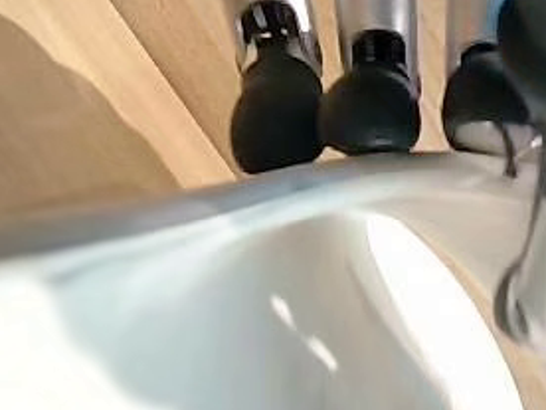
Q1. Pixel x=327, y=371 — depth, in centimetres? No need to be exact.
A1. Approximately 14 cm

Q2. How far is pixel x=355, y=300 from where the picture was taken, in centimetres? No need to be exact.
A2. Approximately 14 cm

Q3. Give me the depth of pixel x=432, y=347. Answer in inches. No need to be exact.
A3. Approximately 6 in

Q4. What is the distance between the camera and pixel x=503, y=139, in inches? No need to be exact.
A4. Approximately 3 in

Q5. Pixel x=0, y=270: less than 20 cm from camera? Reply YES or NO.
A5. YES

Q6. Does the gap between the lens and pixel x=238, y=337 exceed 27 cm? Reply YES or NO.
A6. NO

